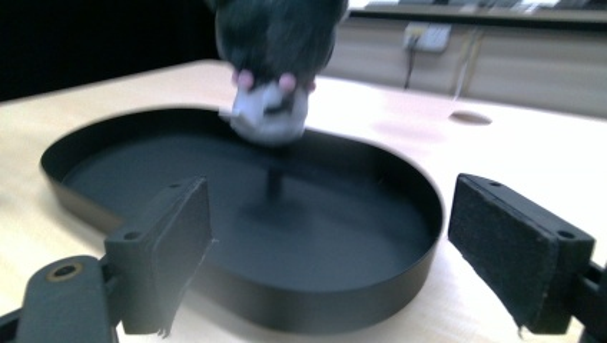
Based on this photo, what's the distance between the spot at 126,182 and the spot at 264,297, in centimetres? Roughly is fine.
18
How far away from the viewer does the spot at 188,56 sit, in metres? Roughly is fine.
1.17
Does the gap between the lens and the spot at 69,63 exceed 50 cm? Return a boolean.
True
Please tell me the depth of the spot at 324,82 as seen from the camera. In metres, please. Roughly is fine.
0.54
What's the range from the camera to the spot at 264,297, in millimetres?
131
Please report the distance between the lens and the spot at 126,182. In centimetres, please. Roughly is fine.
25
